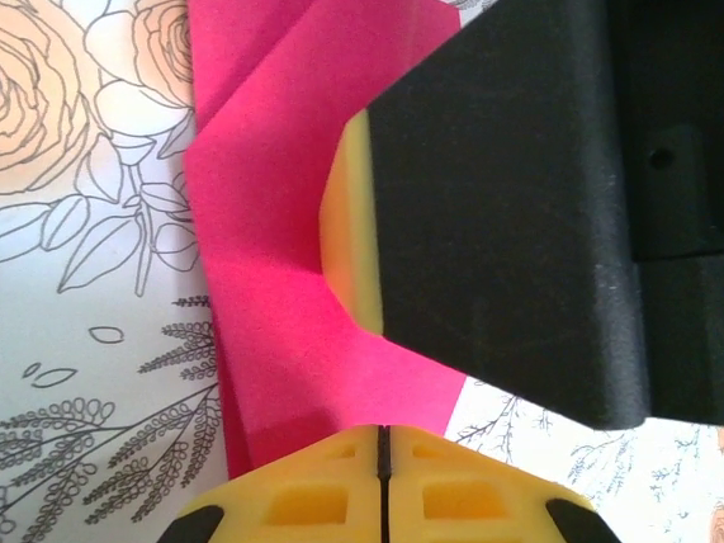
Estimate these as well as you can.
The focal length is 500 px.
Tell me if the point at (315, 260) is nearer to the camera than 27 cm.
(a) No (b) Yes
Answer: b
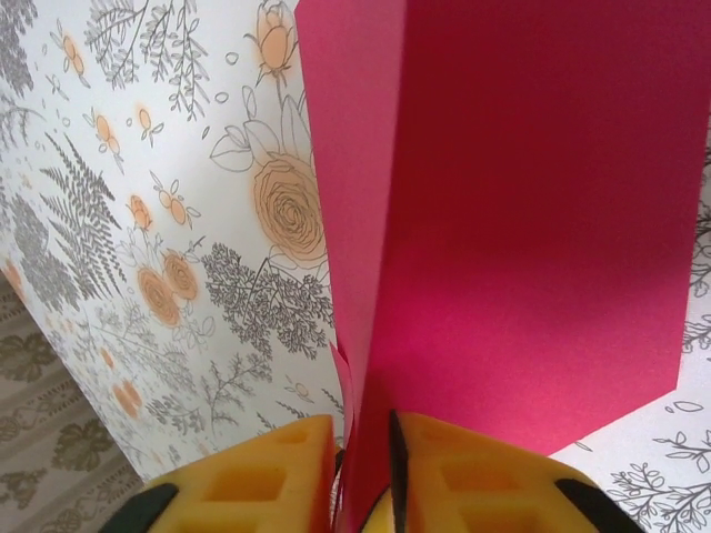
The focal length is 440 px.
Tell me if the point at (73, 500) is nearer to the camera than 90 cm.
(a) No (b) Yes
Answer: b
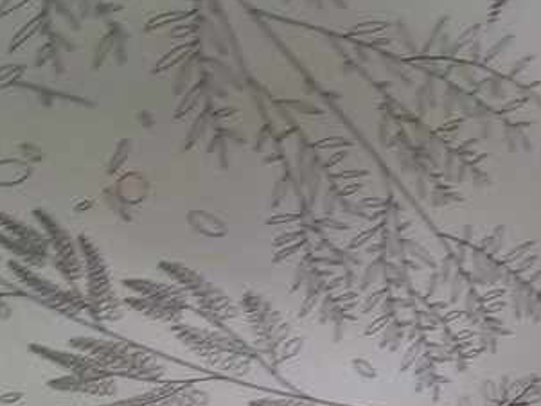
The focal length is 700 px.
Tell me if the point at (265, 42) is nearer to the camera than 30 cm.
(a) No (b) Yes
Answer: b
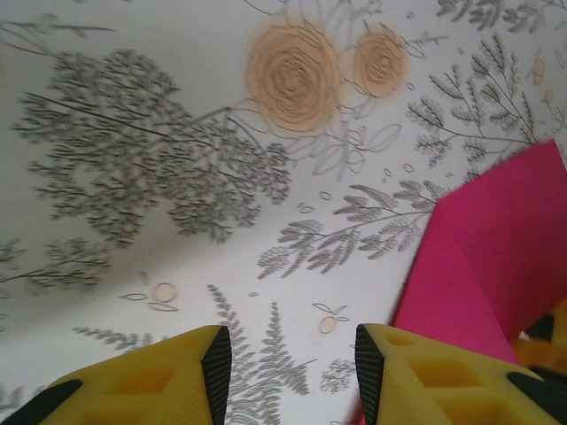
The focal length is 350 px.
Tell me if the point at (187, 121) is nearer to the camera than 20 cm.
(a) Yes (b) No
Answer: a
